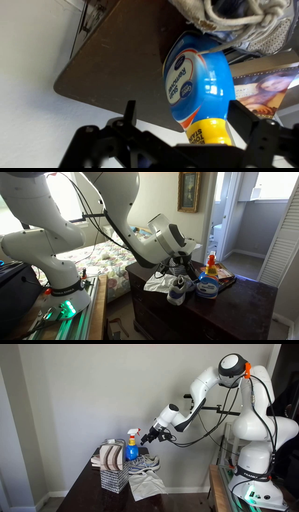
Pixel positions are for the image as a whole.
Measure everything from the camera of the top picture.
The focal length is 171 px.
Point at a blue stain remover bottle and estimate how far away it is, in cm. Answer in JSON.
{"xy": [202, 86], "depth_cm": 21.5}
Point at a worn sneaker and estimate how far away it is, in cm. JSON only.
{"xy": [245, 25], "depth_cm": 16.4}
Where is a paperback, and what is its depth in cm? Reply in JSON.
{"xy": [268, 91], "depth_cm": 35.0}
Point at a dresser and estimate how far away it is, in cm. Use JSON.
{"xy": [112, 72], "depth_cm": 35.4}
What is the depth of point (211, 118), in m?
0.212
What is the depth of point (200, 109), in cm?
21.6
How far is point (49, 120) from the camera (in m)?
0.599
